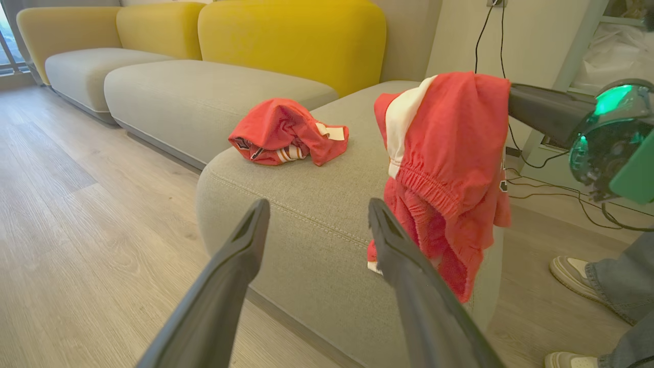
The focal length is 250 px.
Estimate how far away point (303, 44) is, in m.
1.156
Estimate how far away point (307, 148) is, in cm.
45.0
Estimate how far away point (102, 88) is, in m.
1.328
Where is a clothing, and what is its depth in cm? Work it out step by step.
Position in the image: (285, 131)
Edge pixels: (288, 99), (288, 161)
Size in pixels = 161 − 99 = 62 px
Real size ≈ 10.5 cm
Depth = focal length × real size / size in pixels = 250 × 10.5 / 62 = 42.3 cm
